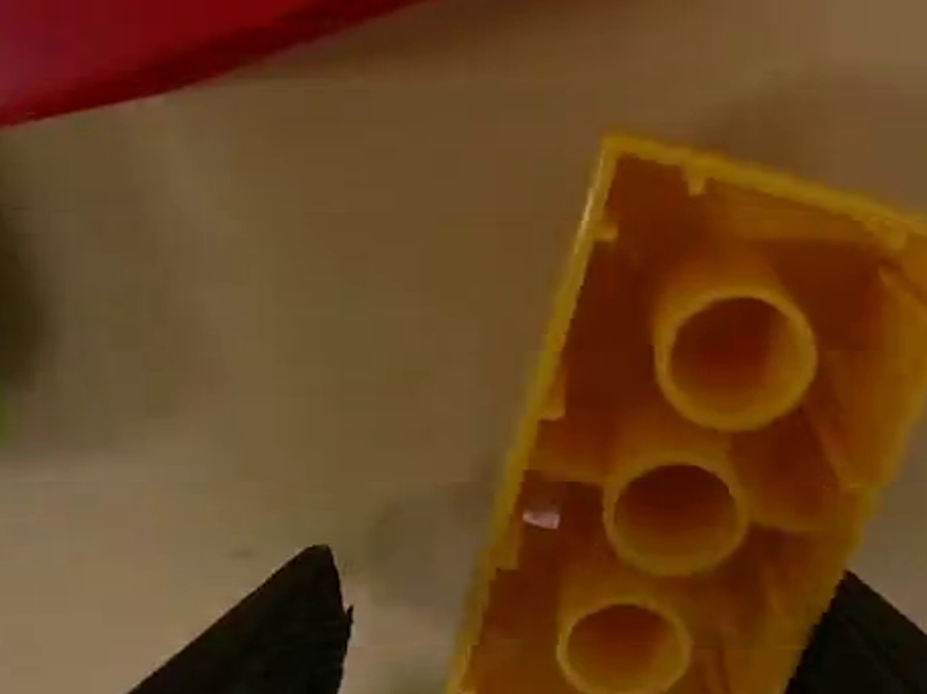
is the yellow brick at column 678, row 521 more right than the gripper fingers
Yep.
